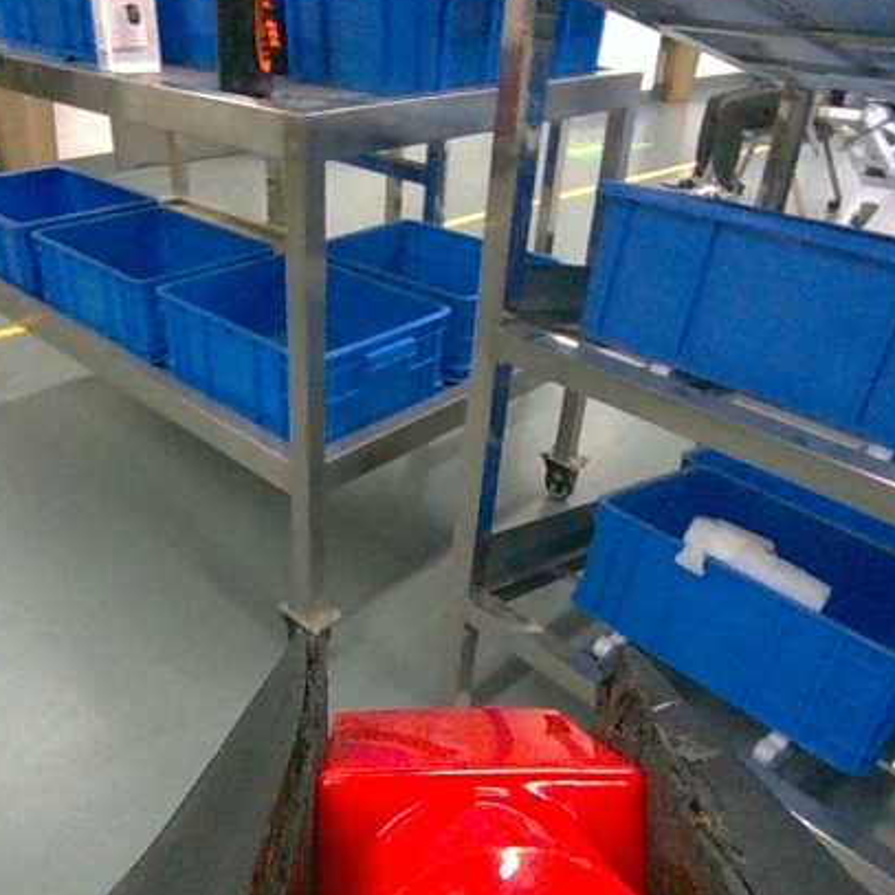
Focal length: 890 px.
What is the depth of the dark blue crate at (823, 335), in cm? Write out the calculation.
Real size ≈ 17.7 cm
Edges: (807, 415), (846, 230)
Apparent size = √((846 - 807)² + (415 - 230)²) = 189 px
Distance = focal length × real size / apparent size = 890 × 17.7 / 189 = 83.3 cm
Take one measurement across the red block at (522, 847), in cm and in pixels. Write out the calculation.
Real size ≈ 3.1 cm
Edges: (319, 847), (643, 847)
Apparent size = 643 - 319 = 324 px
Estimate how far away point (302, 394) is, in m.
1.261
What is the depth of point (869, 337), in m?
0.813
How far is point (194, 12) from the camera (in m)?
1.445
